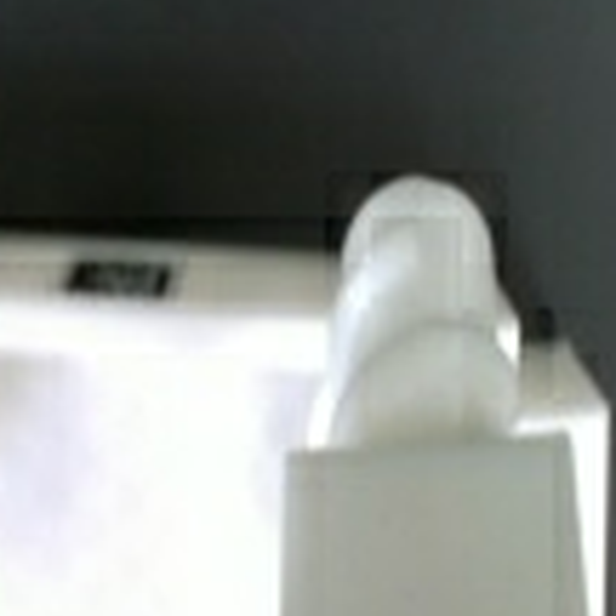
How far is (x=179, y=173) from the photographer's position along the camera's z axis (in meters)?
0.21

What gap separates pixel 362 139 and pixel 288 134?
1.7 centimetres

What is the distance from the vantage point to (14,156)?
8.08 inches

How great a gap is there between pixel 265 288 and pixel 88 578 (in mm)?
61

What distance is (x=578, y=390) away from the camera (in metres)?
0.20

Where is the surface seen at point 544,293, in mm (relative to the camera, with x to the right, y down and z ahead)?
(56, -2, 211)

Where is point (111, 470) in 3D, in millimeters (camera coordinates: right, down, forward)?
(-45, 21, 212)

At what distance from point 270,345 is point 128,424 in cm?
4.4

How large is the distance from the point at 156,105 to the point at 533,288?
9.0 cm

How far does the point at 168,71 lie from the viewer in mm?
204

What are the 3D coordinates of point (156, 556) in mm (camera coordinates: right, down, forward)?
(-36, 33, 216)

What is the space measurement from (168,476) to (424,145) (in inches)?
2.91

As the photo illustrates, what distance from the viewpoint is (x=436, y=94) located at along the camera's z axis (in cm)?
20.6

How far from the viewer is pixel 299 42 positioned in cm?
20.4

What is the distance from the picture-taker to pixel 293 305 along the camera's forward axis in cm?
19.0

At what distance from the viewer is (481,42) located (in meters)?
0.20

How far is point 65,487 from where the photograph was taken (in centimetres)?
21.3
